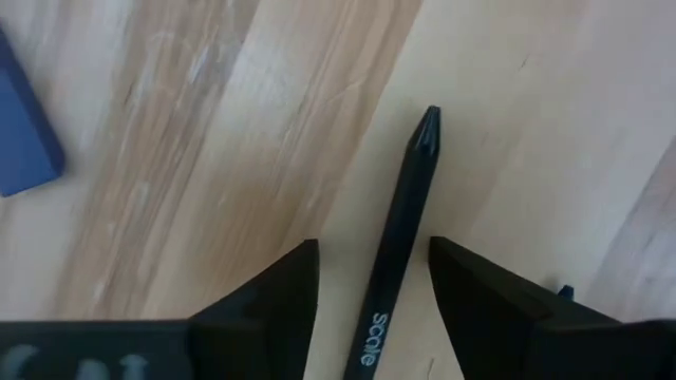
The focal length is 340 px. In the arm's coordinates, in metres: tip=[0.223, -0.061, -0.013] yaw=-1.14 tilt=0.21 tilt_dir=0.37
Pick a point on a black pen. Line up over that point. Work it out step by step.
Black pen: pixel (396, 238)
Spot straight below the gripper: (373, 252)
Error right in the picture: about 0.006 m
Error up in the picture: about 0.006 m
Picture right, in the arm's axes = (cos(yaw), sin(yaw)) = (cos(-1.14), sin(-1.14)) = (0.418, -0.909)
Picture up, in the arm's axes = (-sin(yaw), cos(yaw)) = (0.909, 0.418)
Move = error right * picture right + error up * picture up = 0.006 * (0.418, -0.909) + 0.006 * (0.909, 0.418) = (0.008, -0.003) m
Goal = tip + move = (0.223, -0.061) + (0.008, -0.003) = (0.231, -0.064) m
Length of the move = sqrt(0.008^2 + (-0.003)^2) = 0.009 m
Lined up before the move (within 0.02 m)? 0.009 < 0.02, so yes
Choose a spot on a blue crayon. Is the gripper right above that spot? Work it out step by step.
Blue crayon: pixel (21, 133)
Spot straight below the gripper: (373, 252)
Error right in the picture: about -0.106 m
Error up in the picture: about 0.038 m
Picture right, in the arm's axes = (cos(yaw), sin(yaw)) = (cos(-1.14), sin(-1.14)) = (0.418, -0.909)
Picture up, in the arm's axes = (-sin(yaw), cos(yaw)) = (0.909, 0.418)
Move = error right * picture right + error up * picture up = -0.106 * (0.418, -0.909) + 0.038 * (0.909, 0.418) = (-0.010, 0.112) m
Goal = tip + move = (0.223, -0.061) + (-0.010, 0.112) = (0.213, 0.051) m
Length of the move = sqrt((-0.010)^2 + 0.112^2) = 0.112 m
Lined up (within 0.02 m)? 0.112 >= 0.02, so no
